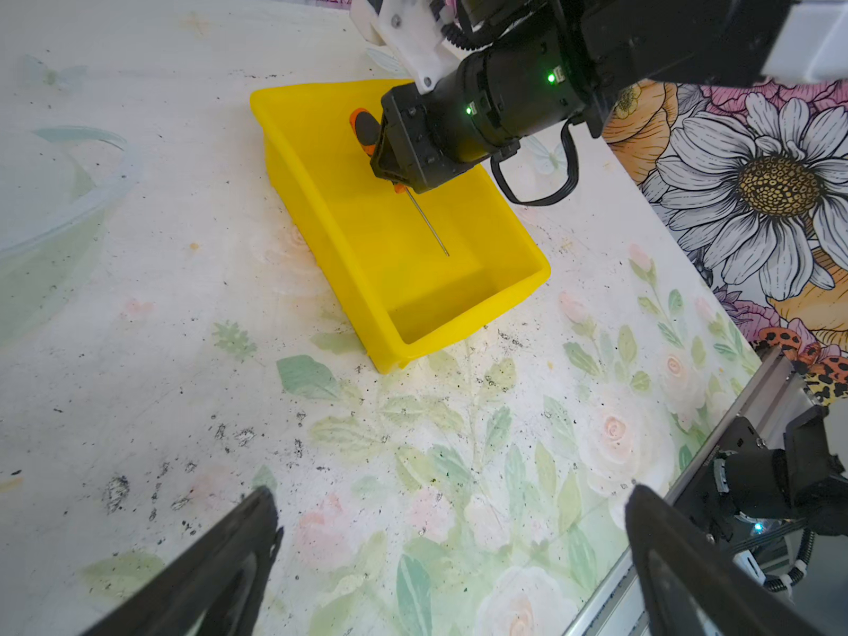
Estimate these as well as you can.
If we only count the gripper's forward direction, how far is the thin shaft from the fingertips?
33.3 cm forward.

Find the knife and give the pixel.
I'd need a view that shows the knife, and this one doesn't.

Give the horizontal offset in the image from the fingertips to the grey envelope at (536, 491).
No grey envelope in view, so I can't say.

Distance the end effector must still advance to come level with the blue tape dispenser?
No blue tape dispenser in view, so I can't say.

